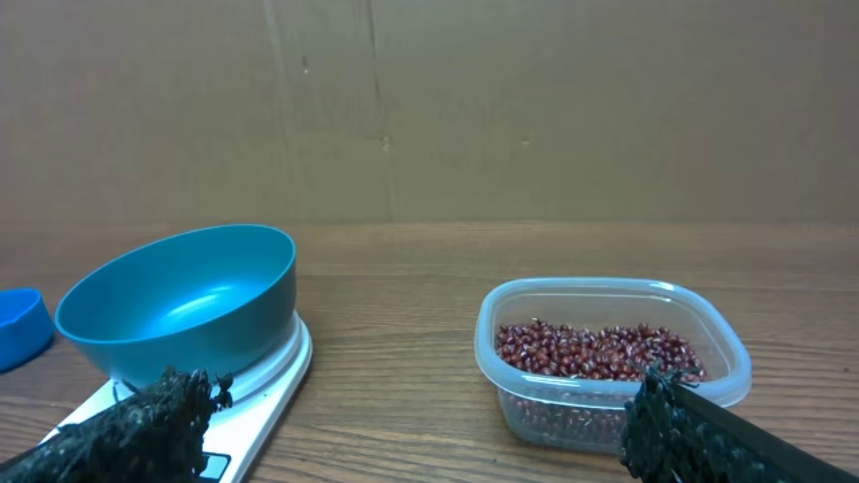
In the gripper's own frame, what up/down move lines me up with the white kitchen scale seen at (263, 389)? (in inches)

down 6.5 in

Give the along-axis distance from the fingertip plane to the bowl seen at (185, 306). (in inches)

10.2 in

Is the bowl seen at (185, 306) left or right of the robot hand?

left

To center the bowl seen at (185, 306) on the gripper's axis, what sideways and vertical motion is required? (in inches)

left 8.6 in, down 5.8 in

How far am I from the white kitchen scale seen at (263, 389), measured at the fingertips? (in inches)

10.6 in

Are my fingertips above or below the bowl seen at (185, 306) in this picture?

below

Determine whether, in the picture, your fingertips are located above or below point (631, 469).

above

